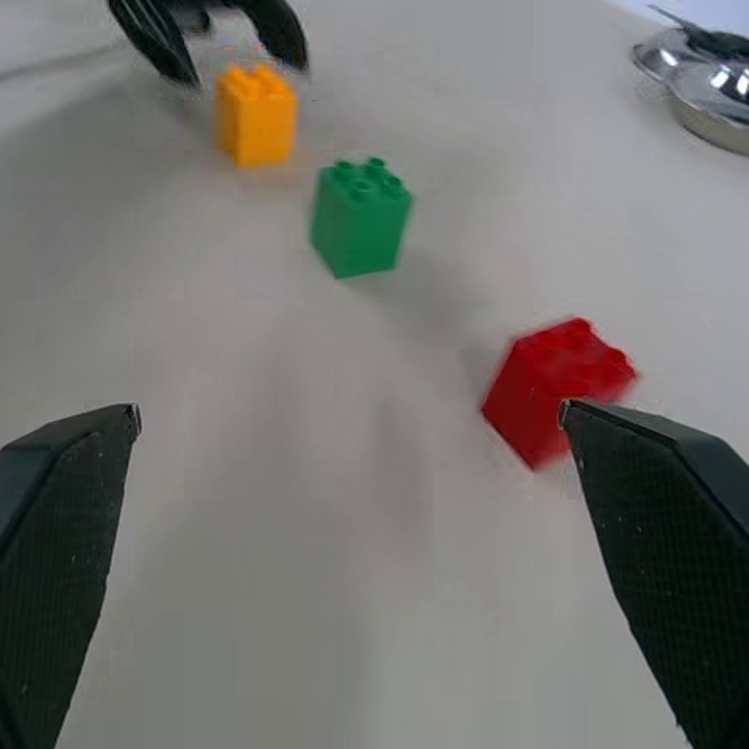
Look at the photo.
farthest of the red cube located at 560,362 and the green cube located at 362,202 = green cube
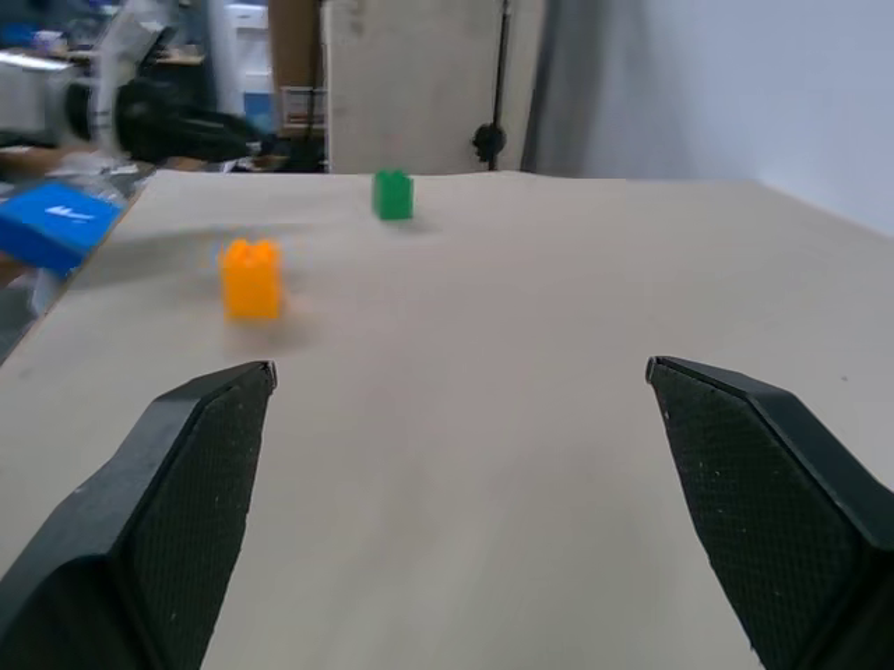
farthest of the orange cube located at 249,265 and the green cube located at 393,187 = green cube
